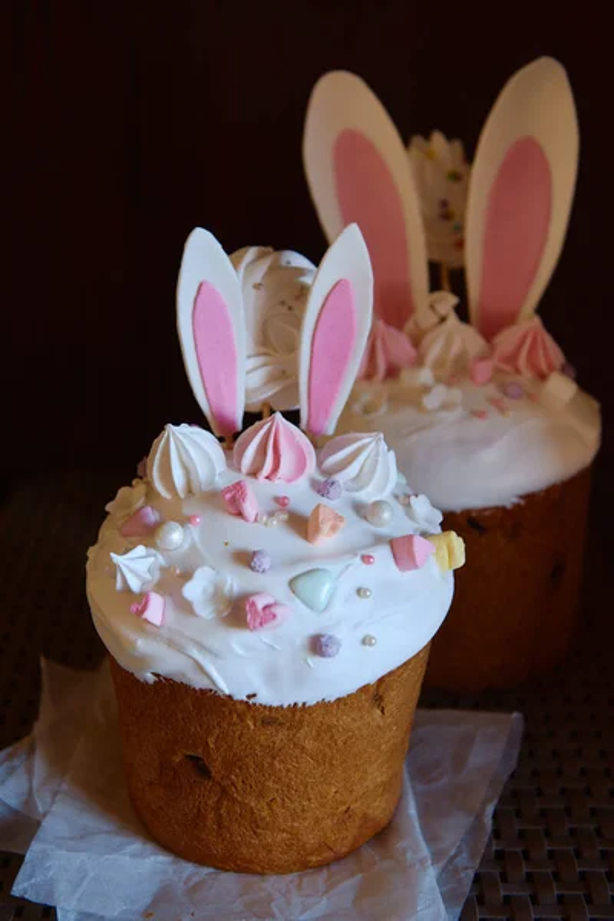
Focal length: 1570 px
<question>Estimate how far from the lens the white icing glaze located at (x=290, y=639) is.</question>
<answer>42.7 centimetres</answer>
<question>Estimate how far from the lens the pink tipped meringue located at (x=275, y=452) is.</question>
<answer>45.3 centimetres</answer>
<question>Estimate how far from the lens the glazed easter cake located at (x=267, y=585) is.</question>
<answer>43.1 centimetres</answer>
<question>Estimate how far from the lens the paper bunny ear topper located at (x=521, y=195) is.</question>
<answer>54.6 centimetres</answer>
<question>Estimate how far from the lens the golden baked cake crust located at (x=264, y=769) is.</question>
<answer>45.0 centimetres</answer>
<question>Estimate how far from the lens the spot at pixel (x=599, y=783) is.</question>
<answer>50.9 centimetres</answer>
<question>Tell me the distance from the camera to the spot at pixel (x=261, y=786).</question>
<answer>45.2 centimetres</answer>
